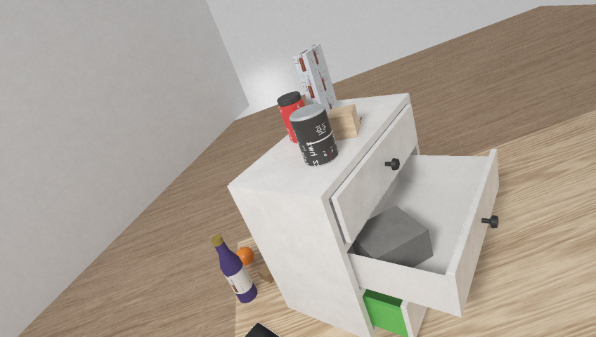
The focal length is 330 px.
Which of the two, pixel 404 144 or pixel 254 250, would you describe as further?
pixel 254 250

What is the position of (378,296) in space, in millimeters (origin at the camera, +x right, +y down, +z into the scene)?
(201, 320, 826)

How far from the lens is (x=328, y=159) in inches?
26.03

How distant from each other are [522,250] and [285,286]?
0.602 meters

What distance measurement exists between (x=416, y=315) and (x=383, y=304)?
0.246 feet

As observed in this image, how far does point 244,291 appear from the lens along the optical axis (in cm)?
95.7

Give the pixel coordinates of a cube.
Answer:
(344, 122)

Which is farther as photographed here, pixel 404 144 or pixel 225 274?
pixel 225 274

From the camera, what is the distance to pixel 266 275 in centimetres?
100.2

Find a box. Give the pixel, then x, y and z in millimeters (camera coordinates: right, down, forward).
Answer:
(394, 239), at (200, 146, 686)

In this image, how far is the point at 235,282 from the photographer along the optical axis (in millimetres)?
938

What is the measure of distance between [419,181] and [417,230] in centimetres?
29.8

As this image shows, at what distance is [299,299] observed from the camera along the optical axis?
845 millimetres

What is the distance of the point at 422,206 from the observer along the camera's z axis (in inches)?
33.89

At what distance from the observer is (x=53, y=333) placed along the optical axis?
218.9cm

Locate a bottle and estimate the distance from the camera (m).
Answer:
[235, 271], 0.924 m

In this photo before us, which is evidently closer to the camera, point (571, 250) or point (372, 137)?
point (372, 137)

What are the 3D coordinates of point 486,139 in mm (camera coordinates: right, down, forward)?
(1419, -220, 2499)

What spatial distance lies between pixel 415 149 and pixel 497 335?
47.1 cm

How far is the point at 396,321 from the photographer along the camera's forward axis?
70.6 centimetres
